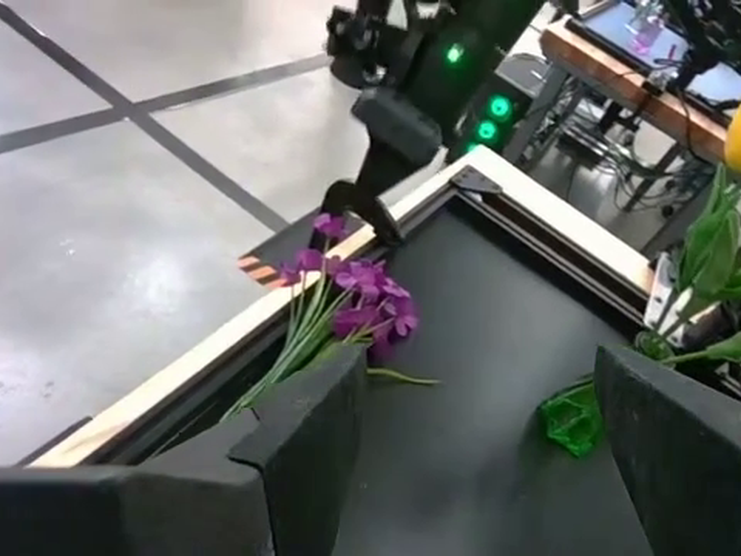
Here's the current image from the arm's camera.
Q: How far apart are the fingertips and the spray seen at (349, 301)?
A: ~321 mm
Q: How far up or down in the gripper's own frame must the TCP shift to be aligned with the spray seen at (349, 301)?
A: 103 mm down
